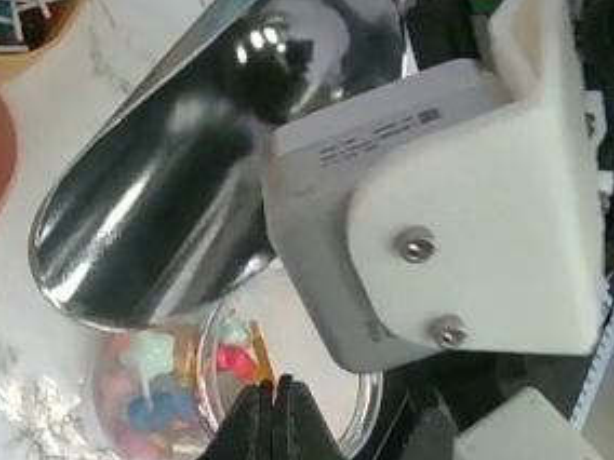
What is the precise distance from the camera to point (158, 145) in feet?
0.633

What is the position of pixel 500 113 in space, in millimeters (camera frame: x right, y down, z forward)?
(27, -16, 123)

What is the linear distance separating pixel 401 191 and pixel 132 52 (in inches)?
12.85

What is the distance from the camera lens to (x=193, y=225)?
198 mm

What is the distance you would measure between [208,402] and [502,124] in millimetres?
268

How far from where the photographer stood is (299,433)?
111mm

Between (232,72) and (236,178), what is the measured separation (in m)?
0.026

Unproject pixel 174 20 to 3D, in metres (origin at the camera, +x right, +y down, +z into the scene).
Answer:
(-0.069, -0.107, 0.442)

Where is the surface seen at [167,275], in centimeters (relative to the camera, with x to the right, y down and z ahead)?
(-3.2, 1.1, 19.5)

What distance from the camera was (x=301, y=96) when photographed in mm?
226

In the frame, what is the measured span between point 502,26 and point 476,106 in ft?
0.055

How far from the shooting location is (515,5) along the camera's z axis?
0.455ft

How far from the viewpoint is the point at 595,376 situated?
0.600 meters

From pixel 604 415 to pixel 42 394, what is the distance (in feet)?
1.344

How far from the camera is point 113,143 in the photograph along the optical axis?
186 millimetres

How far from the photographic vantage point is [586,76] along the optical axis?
16.4cm

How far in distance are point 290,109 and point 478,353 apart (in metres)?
0.100

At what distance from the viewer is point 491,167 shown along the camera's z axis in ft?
0.399
